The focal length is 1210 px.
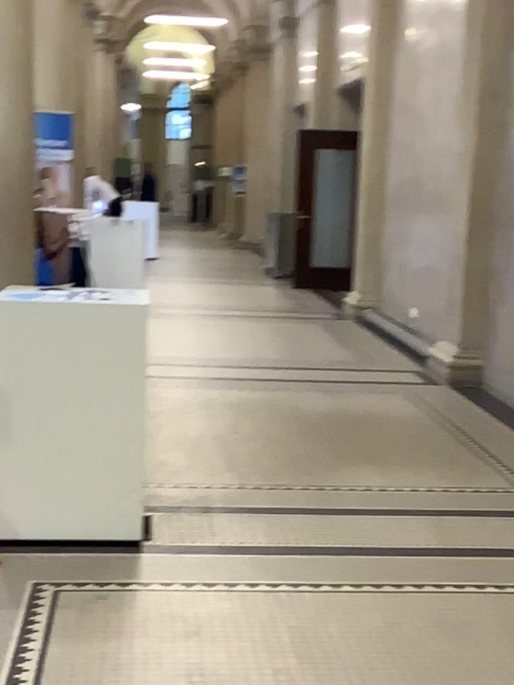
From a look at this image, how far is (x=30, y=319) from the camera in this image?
15.5ft

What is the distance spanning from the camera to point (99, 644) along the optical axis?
3.88 meters

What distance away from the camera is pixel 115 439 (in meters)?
4.85

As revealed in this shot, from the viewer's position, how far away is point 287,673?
146 inches

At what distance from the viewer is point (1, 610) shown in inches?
163

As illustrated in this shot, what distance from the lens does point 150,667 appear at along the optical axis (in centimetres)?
371

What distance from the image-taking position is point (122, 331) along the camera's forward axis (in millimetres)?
4759
